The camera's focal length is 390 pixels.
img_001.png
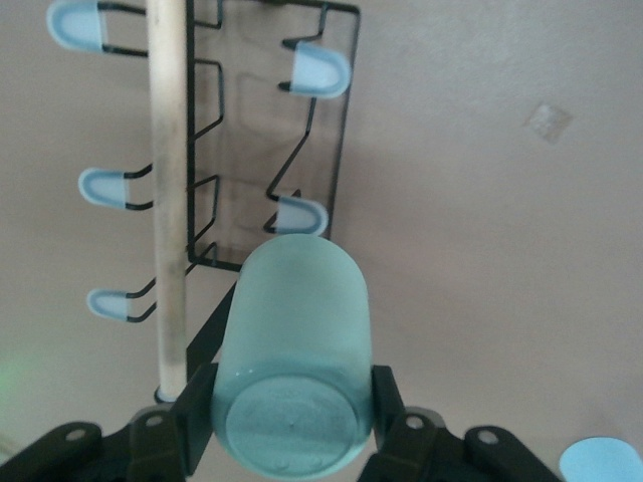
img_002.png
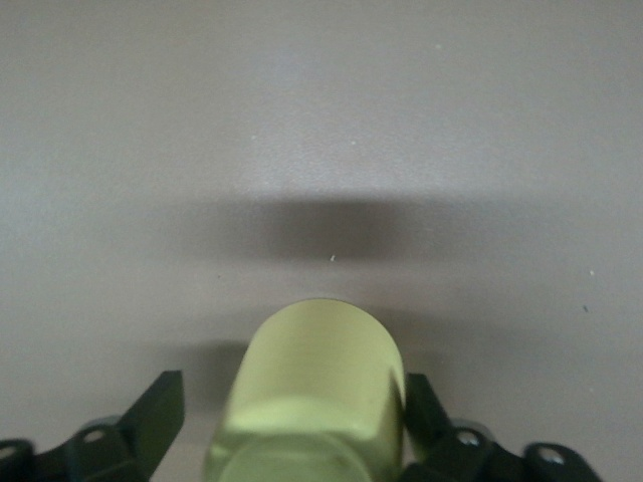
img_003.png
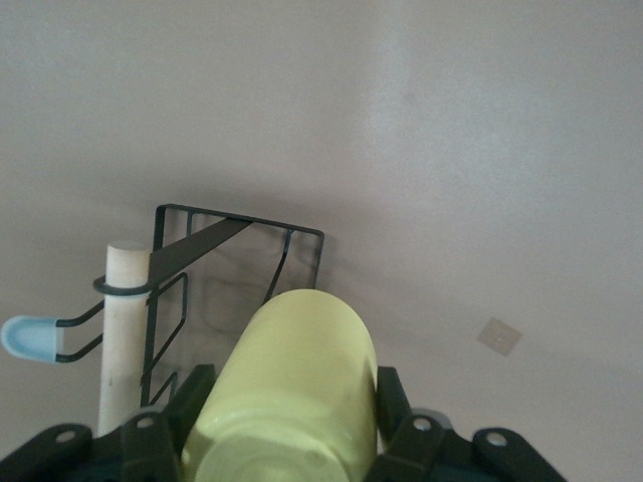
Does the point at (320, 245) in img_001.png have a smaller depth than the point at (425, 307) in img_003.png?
Yes
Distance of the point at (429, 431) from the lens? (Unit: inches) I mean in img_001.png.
4.3 inches
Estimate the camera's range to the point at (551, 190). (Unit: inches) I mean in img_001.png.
12.4 inches
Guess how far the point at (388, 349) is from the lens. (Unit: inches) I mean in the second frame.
6.2 inches
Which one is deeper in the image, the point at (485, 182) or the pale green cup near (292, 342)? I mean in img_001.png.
The point at (485, 182)
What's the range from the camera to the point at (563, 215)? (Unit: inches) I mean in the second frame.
6.8 inches
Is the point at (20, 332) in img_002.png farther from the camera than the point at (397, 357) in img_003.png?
No
